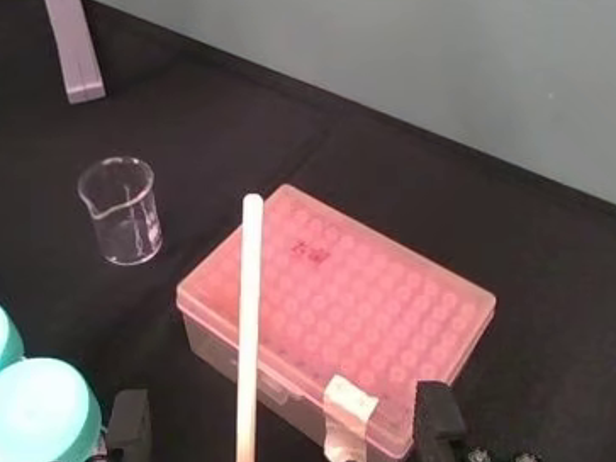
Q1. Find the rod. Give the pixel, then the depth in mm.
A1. (245, 349), 182 millimetres

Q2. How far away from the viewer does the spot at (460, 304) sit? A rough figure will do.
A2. 301 millimetres.

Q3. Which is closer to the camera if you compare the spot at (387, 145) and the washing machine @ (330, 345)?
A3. No washing machine in view, so I can't say.

